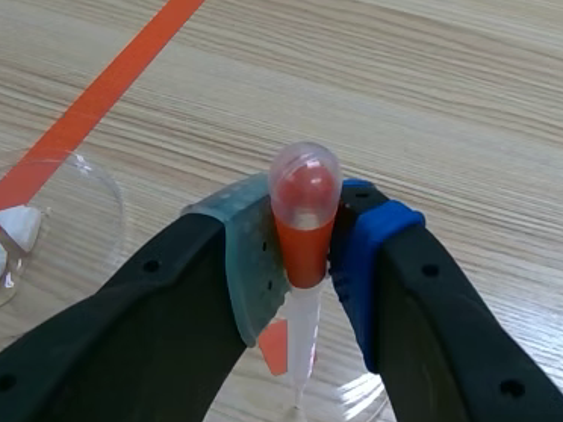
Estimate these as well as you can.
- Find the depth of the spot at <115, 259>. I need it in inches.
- 10.5 inches
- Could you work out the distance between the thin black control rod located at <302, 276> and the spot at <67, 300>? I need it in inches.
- I'd need a view that shows the thin black control rod, and this one doesn't.
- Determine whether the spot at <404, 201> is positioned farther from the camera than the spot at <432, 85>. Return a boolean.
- false
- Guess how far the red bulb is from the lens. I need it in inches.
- 4.1 inches
